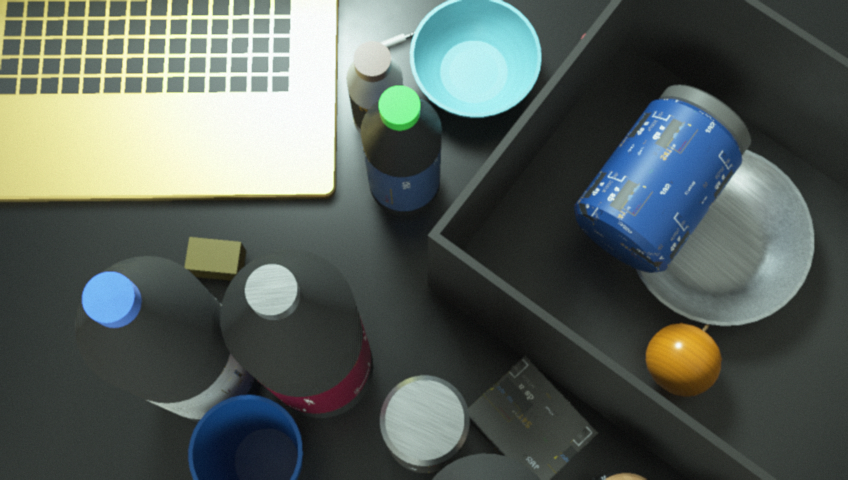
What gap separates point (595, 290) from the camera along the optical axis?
93.6 cm

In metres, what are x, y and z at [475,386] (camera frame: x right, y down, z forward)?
(0.044, 0.125, 0.918)

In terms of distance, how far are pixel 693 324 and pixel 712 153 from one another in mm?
166

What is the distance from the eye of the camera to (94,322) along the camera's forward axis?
2.129 ft

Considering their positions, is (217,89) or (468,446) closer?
(468,446)

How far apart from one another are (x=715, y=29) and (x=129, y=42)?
518mm

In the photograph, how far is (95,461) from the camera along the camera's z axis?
903 mm

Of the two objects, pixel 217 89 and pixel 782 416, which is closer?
pixel 782 416

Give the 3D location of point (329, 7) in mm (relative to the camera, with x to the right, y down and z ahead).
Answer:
(-87, -215, 995)

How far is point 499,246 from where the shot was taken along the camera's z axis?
37.24 inches

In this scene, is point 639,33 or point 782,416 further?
point 639,33

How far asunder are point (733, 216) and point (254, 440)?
1.501 feet

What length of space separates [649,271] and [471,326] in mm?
161

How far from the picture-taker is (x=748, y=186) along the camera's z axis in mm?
945

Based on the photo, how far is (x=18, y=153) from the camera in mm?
960

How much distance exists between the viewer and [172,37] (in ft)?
3.24

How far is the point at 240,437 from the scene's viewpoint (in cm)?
89.3
